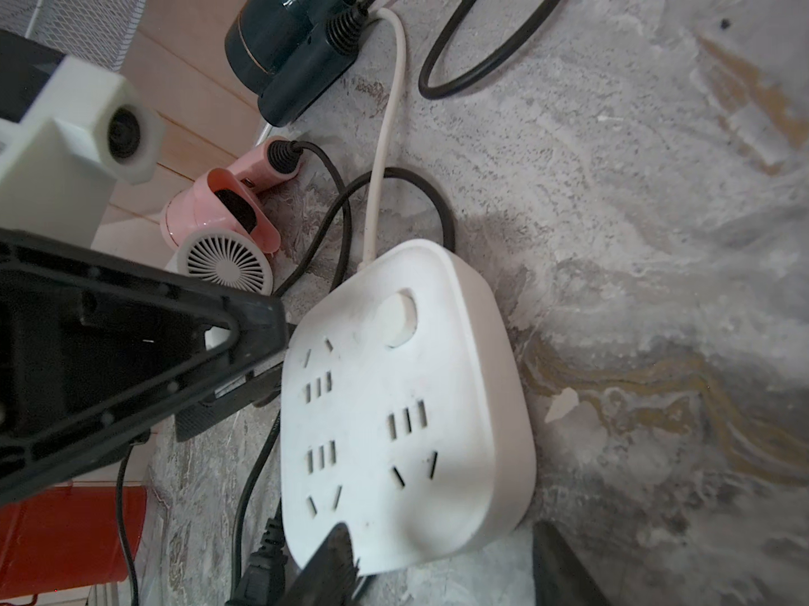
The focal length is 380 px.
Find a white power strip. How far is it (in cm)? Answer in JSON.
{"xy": [405, 439], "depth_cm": 11.0}
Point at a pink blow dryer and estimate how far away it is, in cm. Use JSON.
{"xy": [218, 203], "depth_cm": 28.1}
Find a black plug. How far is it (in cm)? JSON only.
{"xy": [259, 590], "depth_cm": 18.1}
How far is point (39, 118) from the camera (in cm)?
11.9
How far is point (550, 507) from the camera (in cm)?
11.1
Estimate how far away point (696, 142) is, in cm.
10.7
